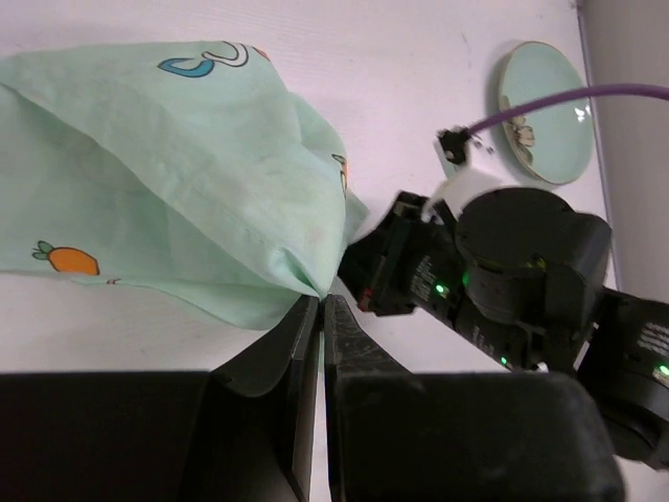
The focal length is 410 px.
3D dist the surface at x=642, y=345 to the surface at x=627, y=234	22 inches
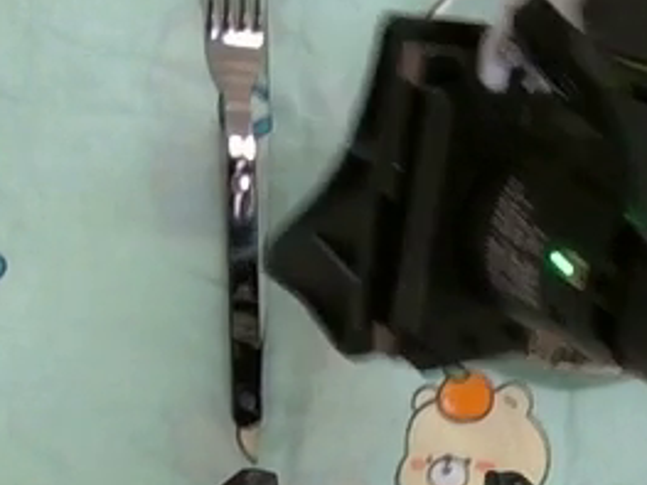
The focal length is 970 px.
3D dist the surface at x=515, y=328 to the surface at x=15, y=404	8 inches
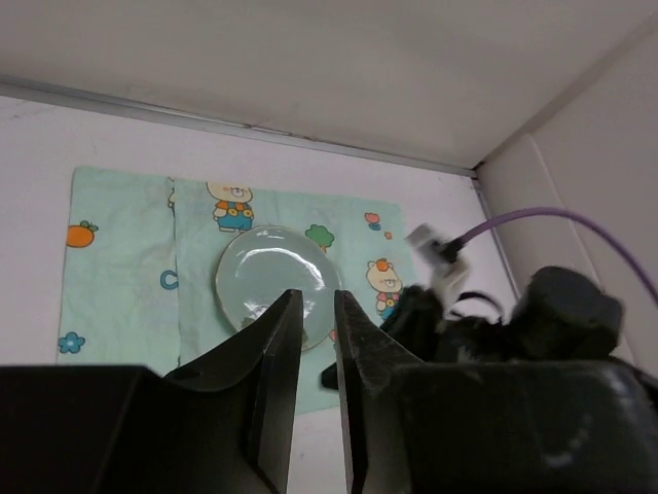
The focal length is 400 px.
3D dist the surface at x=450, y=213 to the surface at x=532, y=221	8 inches
